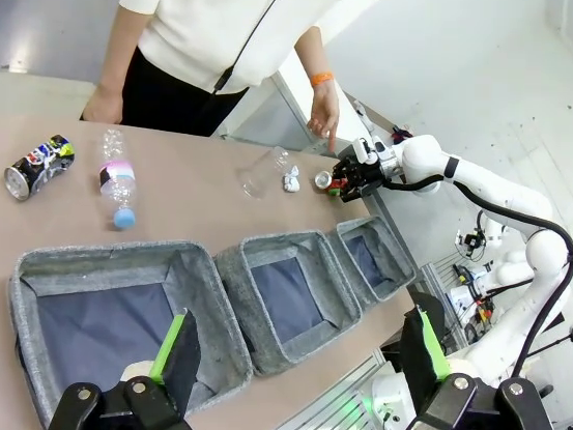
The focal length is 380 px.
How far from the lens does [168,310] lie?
52.9 centimetres

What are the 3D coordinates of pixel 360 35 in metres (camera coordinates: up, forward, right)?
(1.262, 2.414, 0.521)

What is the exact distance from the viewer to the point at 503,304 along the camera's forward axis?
2.53 m

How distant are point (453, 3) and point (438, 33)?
326mm

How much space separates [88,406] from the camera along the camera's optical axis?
8.2 cm

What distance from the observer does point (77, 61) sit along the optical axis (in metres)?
1.80

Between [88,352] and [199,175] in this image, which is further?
[199,175]

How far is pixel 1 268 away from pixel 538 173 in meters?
3.69

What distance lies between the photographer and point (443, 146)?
350.7 centimetres

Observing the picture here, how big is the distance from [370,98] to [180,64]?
2744mm

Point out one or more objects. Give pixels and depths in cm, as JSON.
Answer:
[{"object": "blue cap", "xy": [124, 219], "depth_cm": 52.2}, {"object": "crushed dark printed can", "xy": [37, 166], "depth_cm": 43.6}]

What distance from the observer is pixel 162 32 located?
0.68 metres

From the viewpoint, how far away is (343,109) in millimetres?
1711

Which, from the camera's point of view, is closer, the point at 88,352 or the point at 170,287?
the point at 88,352

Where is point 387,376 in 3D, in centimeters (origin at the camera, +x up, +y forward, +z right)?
(-48.7, 103.9, 30.6)

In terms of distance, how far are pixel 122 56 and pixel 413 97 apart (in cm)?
333.2

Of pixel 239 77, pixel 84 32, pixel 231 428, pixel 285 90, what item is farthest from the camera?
pixel 84 32

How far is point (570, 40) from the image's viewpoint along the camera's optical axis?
101.42 inches
